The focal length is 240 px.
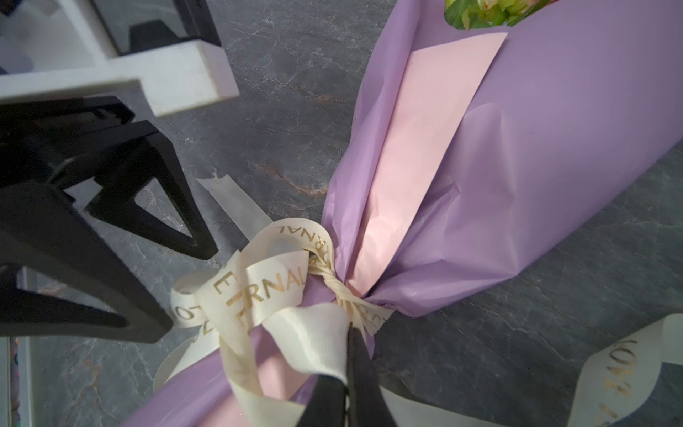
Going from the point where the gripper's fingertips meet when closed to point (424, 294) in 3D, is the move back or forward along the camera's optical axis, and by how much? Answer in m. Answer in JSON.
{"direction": "forward", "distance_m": 0.024}

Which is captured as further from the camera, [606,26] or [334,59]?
[334,59]

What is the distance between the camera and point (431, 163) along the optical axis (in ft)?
0.429

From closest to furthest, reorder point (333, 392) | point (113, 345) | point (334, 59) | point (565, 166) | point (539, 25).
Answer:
point (333, 392), point (565, 166), point (539, 25), point (113, 345), point (334, 59)

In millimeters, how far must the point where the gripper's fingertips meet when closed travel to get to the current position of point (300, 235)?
68

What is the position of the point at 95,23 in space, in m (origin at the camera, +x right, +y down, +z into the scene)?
(-0.077, -0.053, 0.074)

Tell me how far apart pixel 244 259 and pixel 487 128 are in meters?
0.138

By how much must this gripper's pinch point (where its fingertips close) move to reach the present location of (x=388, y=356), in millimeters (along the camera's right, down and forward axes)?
(29, 41, 61)

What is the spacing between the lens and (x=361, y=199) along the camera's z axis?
143 mm

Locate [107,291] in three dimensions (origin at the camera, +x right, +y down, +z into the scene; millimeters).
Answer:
(-97, 33, 98)

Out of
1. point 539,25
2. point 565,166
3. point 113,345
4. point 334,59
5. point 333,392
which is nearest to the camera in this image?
point 333,392

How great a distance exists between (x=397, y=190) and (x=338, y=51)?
245 millimetres

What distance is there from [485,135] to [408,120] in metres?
0.049

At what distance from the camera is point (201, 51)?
8.0 cm

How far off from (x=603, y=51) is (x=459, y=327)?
15.7 centimetres

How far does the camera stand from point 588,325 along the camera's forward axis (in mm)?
142

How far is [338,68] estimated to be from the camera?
28.9cm

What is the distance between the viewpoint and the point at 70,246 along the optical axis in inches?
3.48

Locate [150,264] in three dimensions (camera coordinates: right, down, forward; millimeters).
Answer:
(-181, 51, 223)

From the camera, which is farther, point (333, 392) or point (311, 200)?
point (311, 200)

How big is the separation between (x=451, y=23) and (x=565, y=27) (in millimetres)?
130

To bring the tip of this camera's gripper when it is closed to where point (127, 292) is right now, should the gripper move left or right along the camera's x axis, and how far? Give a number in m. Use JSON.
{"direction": "left", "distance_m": 0.093}

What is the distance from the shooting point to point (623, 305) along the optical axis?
0.143m

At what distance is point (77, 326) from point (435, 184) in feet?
0.613

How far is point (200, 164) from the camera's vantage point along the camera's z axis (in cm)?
26.5

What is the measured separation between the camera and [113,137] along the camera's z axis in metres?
0.125

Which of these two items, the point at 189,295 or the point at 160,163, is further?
the point at 160,163
